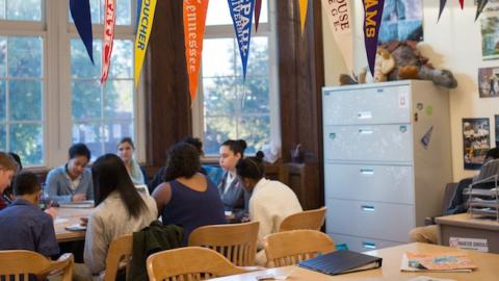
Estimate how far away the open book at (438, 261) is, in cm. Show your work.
Edge pixels: (400, 265), (476, 266)
True size ≈ 31.4 cm
Size in the image = √((476 - 400)² + (266 - 265)²) = 76 px
Focal length ≈ 600 px
Depth = focal length × true size / size in the image = 600 × 31.4 / 76 = 247.9 cm
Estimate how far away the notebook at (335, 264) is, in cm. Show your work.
Edge pixels: (304, 268), (377, 256)
True size ≈ 29.9 cm
Size in the image = √((377 - 304)² + (268 - 256)²) = 74 px
Depth = focal length × true size / size in the image = 600 × 29.9 / 74 = 242.4 cm
